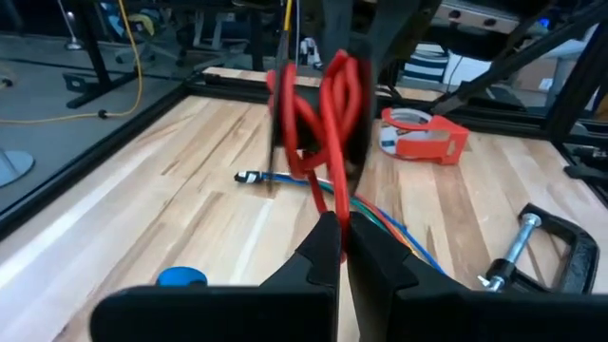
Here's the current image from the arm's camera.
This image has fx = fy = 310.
**Which one is farther, camera-wise: the spot at (514, 258) or the spot at (22, 23)?**
The spot at (22, 23)

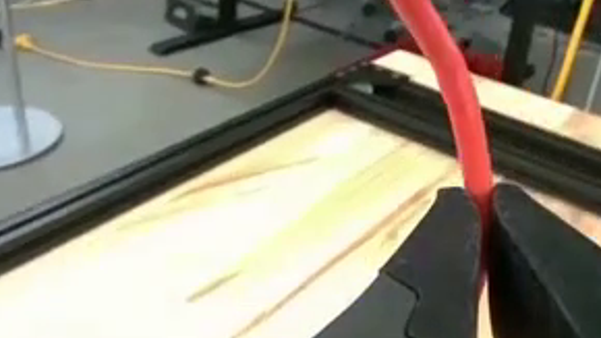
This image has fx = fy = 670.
**Which one is farther, camera-wise: the spot at (276, 289) or the spot at (247, 162)?**
The spot at (247, 162)

